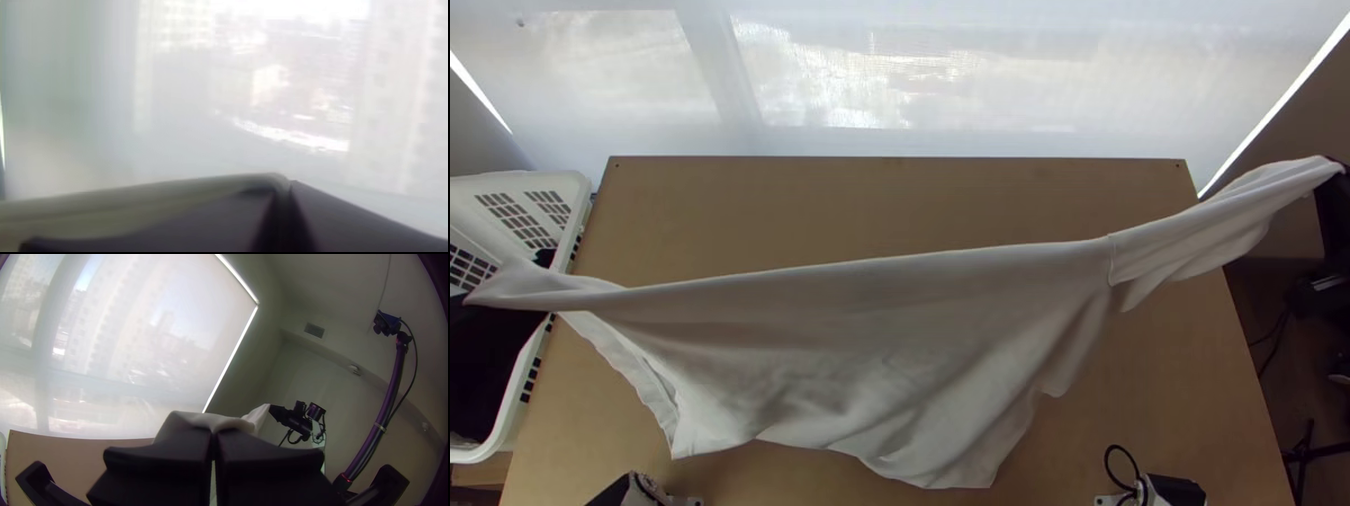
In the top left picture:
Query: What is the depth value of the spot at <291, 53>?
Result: It's roughly 769 millimetres from the lens.
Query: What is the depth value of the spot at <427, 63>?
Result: It's roughly 647 millimetres from the lens.
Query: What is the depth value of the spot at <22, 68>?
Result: It's roughly 1178 millimetres from the lens.
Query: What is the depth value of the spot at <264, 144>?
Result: It's roughly 852 millimetres from the lens.
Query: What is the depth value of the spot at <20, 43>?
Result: It's roughly 1160 millimetres from the lens.
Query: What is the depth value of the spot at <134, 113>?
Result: It's roughly 992 millimetres from the lens.
